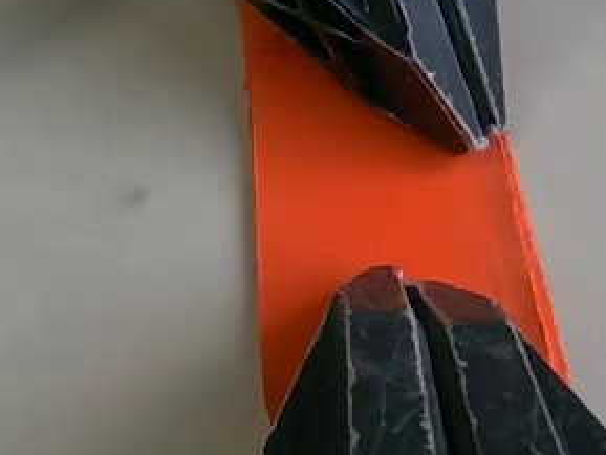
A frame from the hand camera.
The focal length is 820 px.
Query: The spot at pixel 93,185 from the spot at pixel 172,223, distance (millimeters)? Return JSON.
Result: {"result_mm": 14}
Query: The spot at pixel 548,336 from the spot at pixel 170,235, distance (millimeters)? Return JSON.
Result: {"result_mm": 53}
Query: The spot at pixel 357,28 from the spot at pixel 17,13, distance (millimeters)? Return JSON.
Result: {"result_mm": 63}
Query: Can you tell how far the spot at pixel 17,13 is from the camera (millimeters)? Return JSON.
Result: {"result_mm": 136}
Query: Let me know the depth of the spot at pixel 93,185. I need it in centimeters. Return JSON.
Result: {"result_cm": 12.2}
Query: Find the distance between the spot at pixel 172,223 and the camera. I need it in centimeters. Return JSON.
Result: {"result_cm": 11.8}
